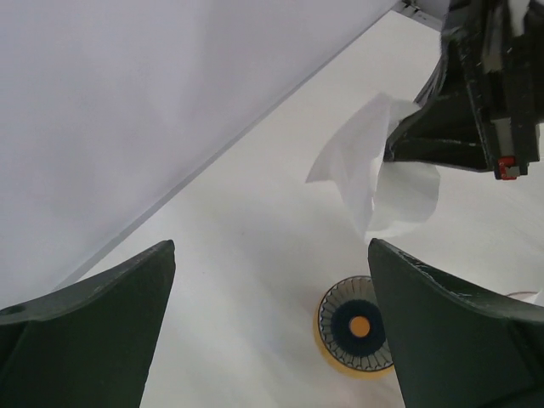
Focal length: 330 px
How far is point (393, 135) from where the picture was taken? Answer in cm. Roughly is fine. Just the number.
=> 24
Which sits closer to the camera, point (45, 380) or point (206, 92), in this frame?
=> point (45, 380)
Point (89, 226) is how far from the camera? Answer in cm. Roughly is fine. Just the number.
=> 64
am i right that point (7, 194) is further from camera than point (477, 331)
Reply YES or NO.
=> YES
